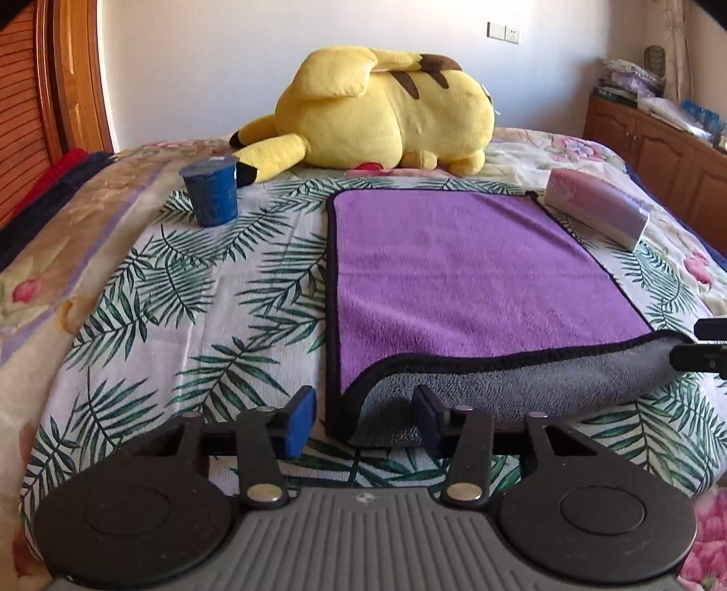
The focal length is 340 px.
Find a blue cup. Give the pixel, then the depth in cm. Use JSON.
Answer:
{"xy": [211, 191], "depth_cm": 29.9}

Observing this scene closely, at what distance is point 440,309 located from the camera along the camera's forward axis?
9.16 inches

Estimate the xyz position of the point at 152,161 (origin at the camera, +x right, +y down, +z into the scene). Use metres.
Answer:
(-0.423, -0.302, 0.516)

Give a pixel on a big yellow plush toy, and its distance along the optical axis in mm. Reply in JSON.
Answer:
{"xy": [382, 118], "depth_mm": 461}

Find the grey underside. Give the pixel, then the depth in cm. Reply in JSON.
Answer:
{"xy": [523, 387], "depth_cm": 17.2}

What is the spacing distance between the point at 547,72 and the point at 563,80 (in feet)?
0.354

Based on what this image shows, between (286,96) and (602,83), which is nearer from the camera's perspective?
(286,96)

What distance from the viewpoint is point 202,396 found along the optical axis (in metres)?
0.174

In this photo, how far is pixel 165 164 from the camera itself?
1.676 ft

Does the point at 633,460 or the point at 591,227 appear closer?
the point at 633,460

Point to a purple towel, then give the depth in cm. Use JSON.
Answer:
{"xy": [459, 273], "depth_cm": 26.6}

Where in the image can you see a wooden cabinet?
(659, 150)

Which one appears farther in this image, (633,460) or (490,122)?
(490,122)

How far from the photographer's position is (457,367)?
0.574 feet

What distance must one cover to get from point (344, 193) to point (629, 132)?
5.229ft

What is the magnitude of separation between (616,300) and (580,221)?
0.595 ft

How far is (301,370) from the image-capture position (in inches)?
7.44

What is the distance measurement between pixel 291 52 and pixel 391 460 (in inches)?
60.75

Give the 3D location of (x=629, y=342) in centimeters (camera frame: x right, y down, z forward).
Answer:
(20.2, 2.1, 20.4)

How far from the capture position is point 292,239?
0.307 metres

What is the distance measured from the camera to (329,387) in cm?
17.9

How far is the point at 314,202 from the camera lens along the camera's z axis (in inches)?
14.41
